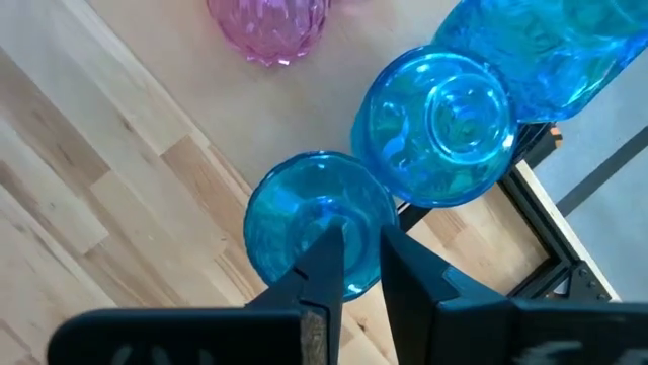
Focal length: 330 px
Are the gripper and the blue vase located at (559, 45) aligned to within 40 millimeters?
No.

Are the gripper and the ribbed pink vase located at (270, 28) aligned to within 35 millimeters?
No.

Depth to the blue vase located at (559, 45), please. Reply in plain English.
119 millimeters, roughly.

Along the tool's pointing axis, how far past the tip is the ribbed pink vase located at (270, 28)? Reply in plain English.
86 millimeters along the approach axis.

